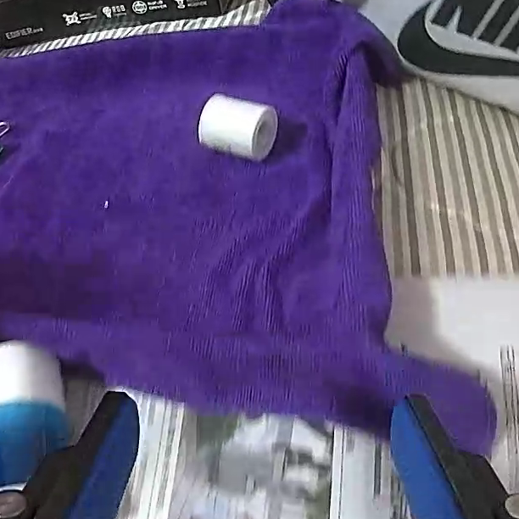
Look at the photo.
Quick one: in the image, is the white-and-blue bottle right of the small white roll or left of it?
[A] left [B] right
A
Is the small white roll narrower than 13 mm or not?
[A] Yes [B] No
B
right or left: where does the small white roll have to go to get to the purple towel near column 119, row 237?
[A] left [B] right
A
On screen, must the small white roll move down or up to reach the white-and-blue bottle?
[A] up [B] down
B
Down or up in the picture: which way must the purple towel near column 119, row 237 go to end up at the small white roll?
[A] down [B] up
B
